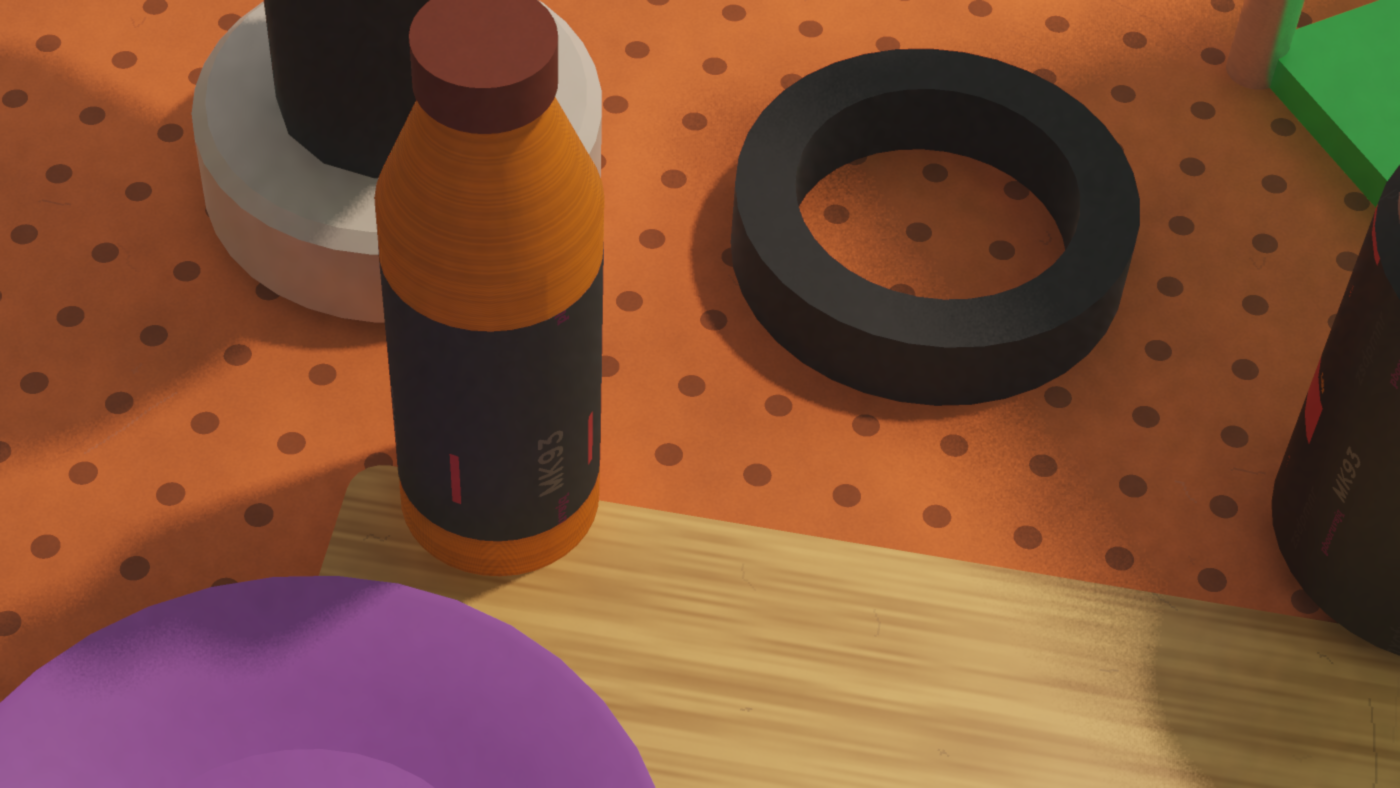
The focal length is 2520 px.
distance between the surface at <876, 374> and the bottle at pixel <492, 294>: 0.15 metres
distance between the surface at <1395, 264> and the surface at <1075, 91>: 0.20 metres
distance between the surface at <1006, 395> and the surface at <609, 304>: 0.11 metres
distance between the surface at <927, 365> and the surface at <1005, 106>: 0.09 metres
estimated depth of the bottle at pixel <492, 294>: 0.53 metres
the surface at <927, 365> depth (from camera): 0.64 metres
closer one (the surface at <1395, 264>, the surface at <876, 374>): the surface at <1395, 264>
